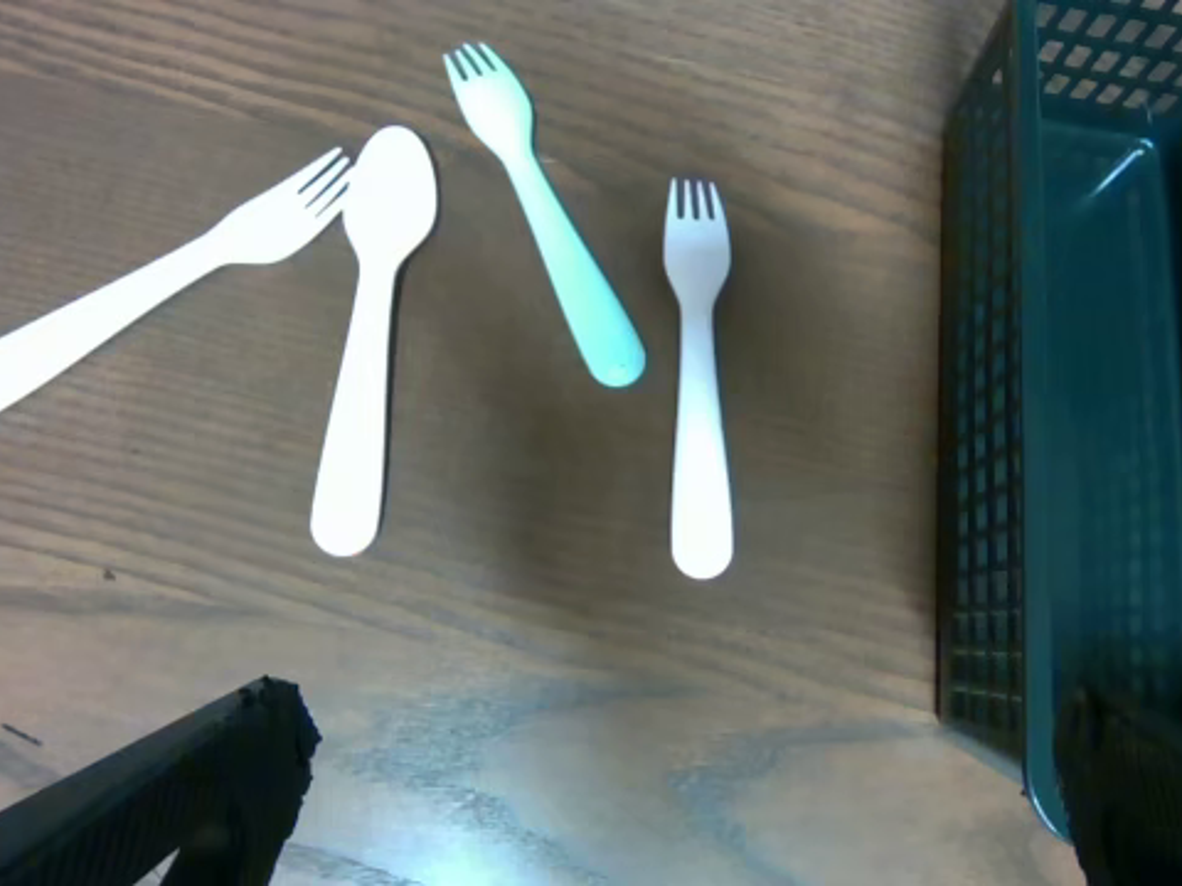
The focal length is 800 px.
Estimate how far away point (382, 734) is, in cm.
26.4
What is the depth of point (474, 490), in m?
0.286
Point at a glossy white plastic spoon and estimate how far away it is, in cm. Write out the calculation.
Position in the image: (390, 205)
Edge pixels: (330, 554), (405, 128)
Apparent size = √((405 - 330)² + (554 - 128)²) = 433 px
Physical size ≈ 16.7 cm
Distance = focal length × physical size / apparent size = 800 × 16.7 / 433 = 30.9 cm
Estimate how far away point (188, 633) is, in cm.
26.4
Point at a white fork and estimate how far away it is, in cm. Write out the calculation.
Position in the image: (698, 247)
Edge pixels: (696, 183), (699, 579)
Apparent size = √((699 - 696)² + (579 - 183)²) = 396 px
Physical size ≈ 15.8 cm
Distance = focal length × physical size / apparent size = 800 × 15.8 / 396 = 31.9 cm
